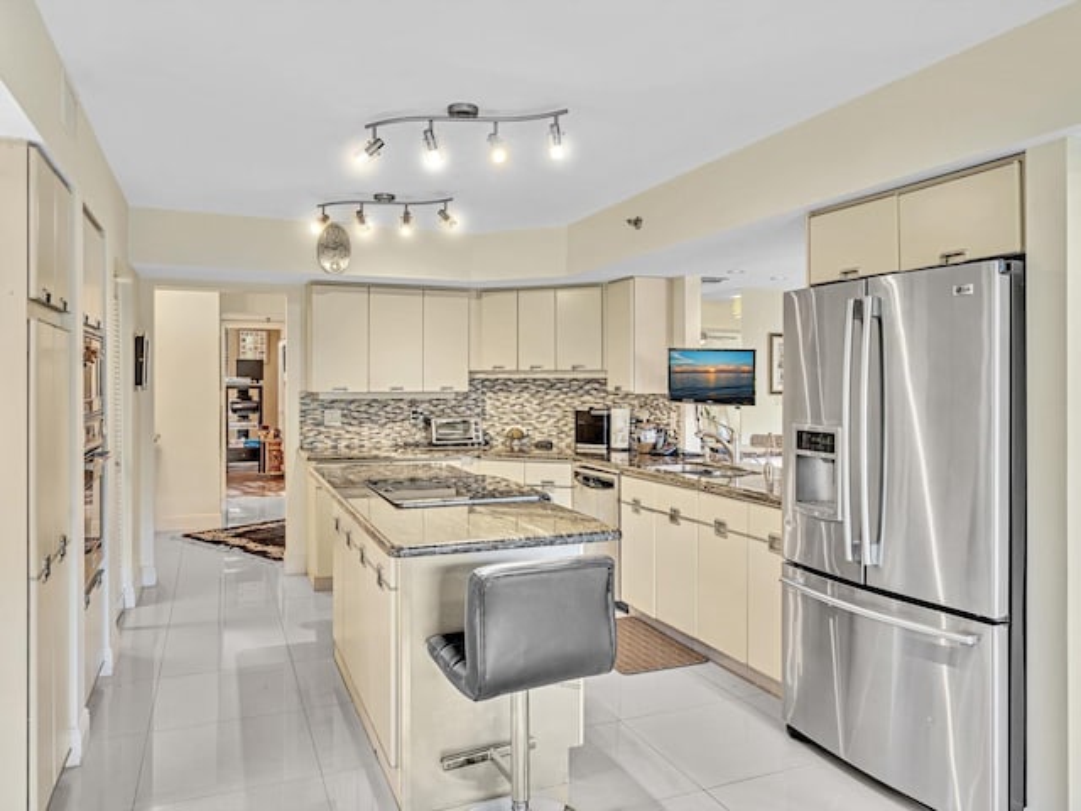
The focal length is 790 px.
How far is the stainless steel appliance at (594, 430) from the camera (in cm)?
591.4
